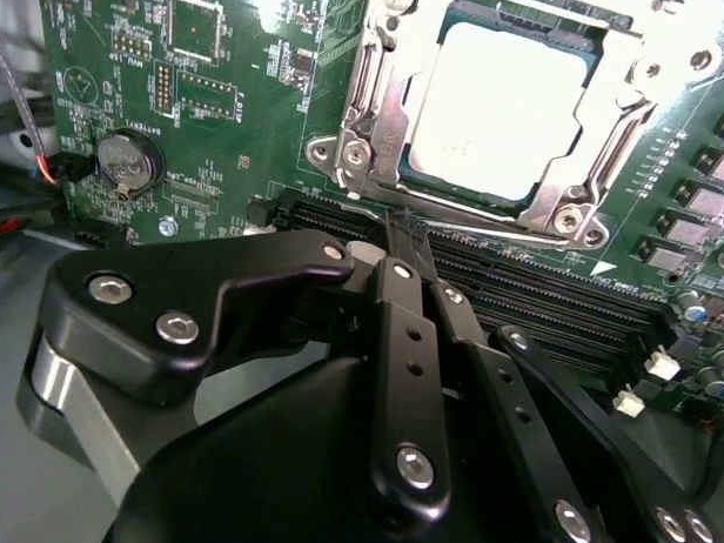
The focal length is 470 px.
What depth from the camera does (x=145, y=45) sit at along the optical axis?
0.144 m

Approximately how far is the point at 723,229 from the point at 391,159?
10.6 cm

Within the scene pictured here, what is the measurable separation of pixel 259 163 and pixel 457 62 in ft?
0.240

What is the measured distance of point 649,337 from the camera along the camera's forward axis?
15.9 centimetres

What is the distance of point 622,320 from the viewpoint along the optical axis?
0.165 metres

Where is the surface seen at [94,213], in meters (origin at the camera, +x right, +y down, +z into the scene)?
(-0.106, -0.023, 0.184)

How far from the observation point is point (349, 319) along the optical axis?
0.377 feet

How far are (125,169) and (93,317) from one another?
4.45 inches

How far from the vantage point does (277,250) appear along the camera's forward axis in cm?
10.6

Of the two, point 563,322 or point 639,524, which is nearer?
point 639,524

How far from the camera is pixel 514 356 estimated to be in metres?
0.115

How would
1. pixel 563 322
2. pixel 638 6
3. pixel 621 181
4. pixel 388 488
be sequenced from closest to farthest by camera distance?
pixel 388 488
pixel 638 6
pixel 621 181
pixel 563 322

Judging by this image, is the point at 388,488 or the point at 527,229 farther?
the point at 527,229

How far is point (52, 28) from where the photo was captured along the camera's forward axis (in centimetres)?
14.7

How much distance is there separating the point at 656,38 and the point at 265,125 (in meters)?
0.114

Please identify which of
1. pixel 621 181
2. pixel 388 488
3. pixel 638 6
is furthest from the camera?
pixel 621 181

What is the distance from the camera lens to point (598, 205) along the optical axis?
0.141 metres

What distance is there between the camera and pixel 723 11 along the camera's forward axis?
0.374 feet

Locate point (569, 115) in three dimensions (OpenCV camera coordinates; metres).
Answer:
(0.058, -0.043, 0.128)

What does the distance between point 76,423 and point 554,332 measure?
154mm

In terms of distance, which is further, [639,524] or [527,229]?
[527,229]

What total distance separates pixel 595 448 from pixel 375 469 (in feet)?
0.189

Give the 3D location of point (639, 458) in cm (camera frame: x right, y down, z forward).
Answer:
(5.6, 3.8, 9.3)
